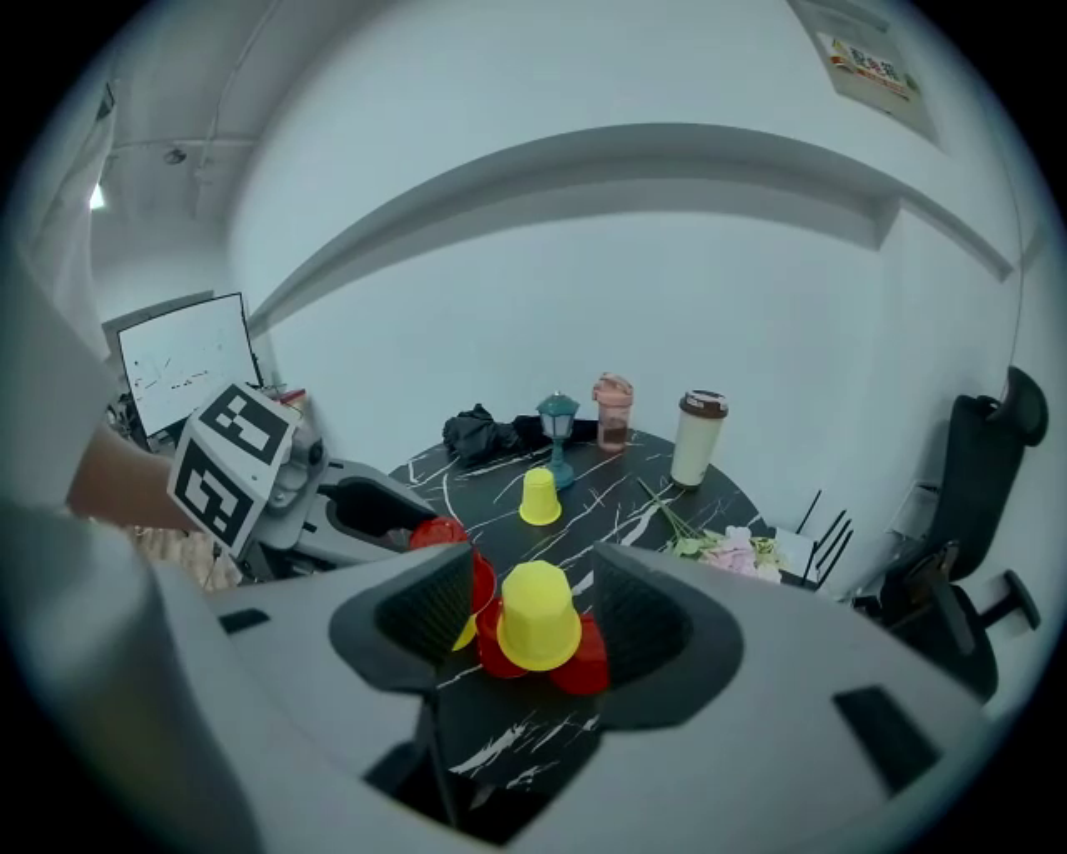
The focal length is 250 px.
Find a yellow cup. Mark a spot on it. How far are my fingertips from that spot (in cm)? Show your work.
Where the fingertips would meet: at (516, 541), depth ≈ 10.7 cm
Yellow cup: at (539, 507), depth ≈ 40.5 cm
Forward = object depth - fingertip depth = 40.5 - 10.7 = 29.8 cm
Right of the fingertips ≈ 1.9 cm
Down from the fingertips ≈ 8.7 cm
Total distance = √(forward² + right² + down²) = √(29.8² + 1.9² + 8.7²) = 31.1 cm
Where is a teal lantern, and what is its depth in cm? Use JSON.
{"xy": [557, 411], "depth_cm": 43.7}
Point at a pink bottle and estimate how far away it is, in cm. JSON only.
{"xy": [612, 392], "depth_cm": 56.6}
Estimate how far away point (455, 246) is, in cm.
73.0
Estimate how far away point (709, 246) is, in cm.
47.7
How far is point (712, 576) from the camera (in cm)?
6.6
